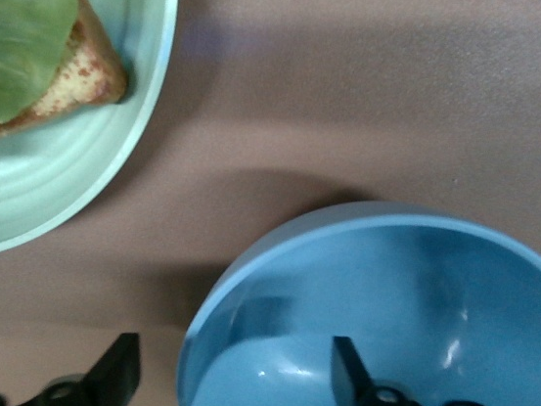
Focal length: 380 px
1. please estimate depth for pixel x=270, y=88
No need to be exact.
That's 6 inches.
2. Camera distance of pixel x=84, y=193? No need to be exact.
That's 5 inches.
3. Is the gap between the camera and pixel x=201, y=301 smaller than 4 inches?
no
